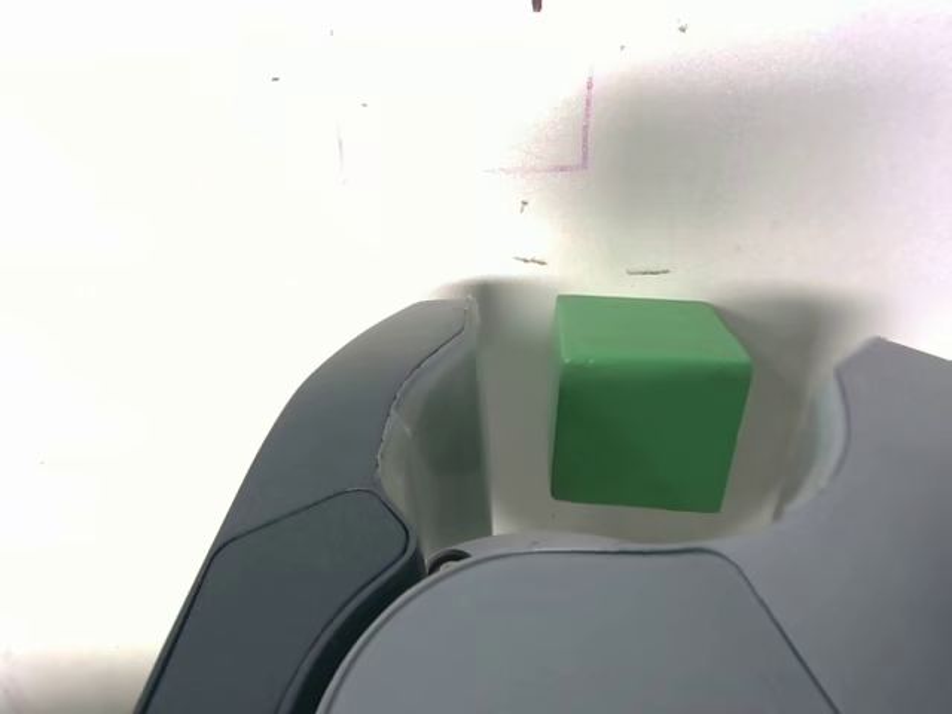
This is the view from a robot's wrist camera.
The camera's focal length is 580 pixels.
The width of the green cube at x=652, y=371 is 38 mm.
